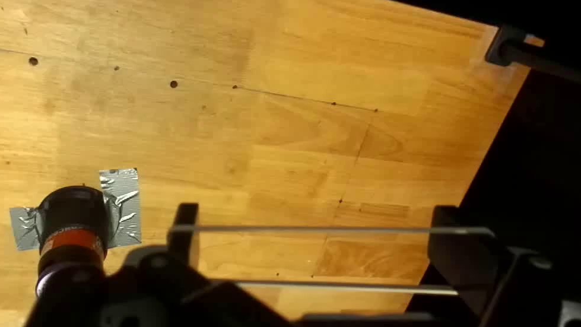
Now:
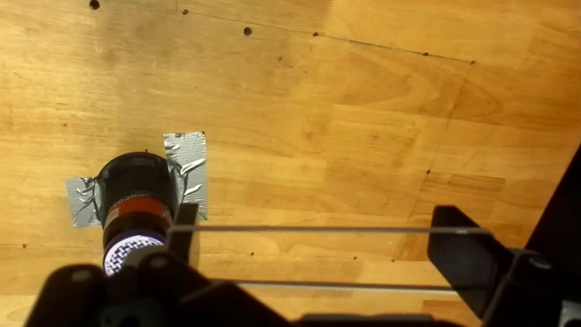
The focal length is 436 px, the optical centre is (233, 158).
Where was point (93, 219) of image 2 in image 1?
[35, 243]
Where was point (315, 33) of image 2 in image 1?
[234, 86]
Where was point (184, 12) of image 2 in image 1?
[116, 68]
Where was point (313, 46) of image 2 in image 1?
[232, 97]
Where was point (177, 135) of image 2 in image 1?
[112, 171]
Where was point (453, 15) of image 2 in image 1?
[356, 72]
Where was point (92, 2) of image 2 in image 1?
[31, 60]
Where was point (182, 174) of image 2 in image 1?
[117, 204]
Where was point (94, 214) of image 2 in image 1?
[36, 239]
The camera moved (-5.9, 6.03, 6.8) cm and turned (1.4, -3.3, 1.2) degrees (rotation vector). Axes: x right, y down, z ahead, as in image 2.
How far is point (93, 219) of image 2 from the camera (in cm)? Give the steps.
In image 1: (35, 243)
Lens distortion: small
With the camera's turn undone = (35, 243) rotated by (-1.4, 3.3, -1.2) degrees = (66, 256)
Shift in y = 256 - 219 = 37 px
Pixels from centre = 256 - 158 = 98 px
Depth = (focal length * move down - pixels from centre * move ahead) / shift = (436 * 6.03 - 98 * 6.8) / 37 = (2629.08 - 666.4) / 37 = 1962.68 / 37 = 53.0 cm
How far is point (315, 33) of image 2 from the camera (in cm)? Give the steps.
In image 1: (234, 86)
Lens distortion: small
With the camera's turn undone = (234, 86) rotated by (-1.4, 3.3, -1.2) degrees = (258, 97)
Shift in y = 97 - 33 = 64 px
Pixels from centre = 97 - 158 = -61 px
Depth = (focal length * move down - pixels from centre * move ahead) / shift = (436 * 6.03 - (-61) * 6.8) / 64 = (2629.08 - (-414.8)) / 64 = 3043.88 / 64 = 47.6 cm
